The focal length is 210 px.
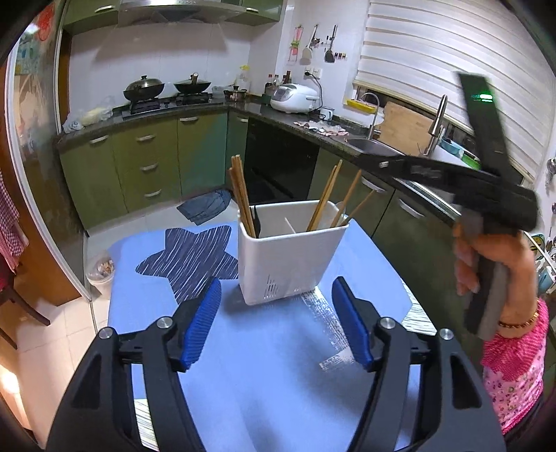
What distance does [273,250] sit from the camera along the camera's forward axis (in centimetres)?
25.0

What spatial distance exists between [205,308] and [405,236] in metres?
0.839

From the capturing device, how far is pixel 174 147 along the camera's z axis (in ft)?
4.342

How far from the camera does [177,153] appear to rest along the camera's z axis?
4.491 ft

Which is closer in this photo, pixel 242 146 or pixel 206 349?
pixel 206 349

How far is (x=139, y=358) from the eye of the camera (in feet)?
0.200

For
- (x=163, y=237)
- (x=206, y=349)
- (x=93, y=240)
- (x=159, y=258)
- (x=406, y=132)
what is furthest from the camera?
(x=93, y=240)

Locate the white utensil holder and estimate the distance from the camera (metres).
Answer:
(292, 259), 0.279 metres

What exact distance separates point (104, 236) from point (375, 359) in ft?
5.944

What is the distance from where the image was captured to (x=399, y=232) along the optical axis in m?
0.753

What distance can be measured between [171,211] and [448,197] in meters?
1.831

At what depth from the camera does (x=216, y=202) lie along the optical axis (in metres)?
1.759

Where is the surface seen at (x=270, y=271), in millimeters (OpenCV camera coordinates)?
(-8, 58, 282)

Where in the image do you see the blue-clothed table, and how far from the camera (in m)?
[264, 382], 0.240 m

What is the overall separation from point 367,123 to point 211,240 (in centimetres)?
128.9

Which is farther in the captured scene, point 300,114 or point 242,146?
point 242,146

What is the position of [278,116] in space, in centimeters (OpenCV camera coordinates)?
(1.4, -68.5, 118.3)

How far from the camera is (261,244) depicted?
0.777 ft

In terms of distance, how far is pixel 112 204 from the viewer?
123.2 centimetres
